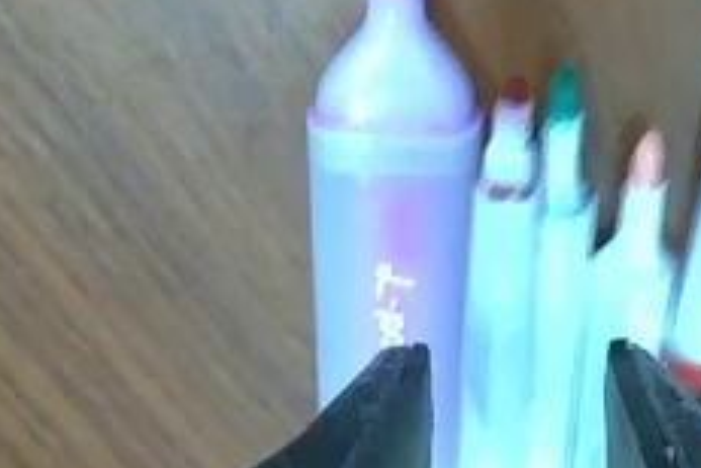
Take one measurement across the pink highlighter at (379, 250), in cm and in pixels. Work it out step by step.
Actual size ≈ 2.2 cm
Edges: (314, 250), (465, 250)
Size in the image = 465 - 314 = 151 px
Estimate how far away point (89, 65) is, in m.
0.17
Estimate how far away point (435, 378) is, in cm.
17.6
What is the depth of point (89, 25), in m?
0.17
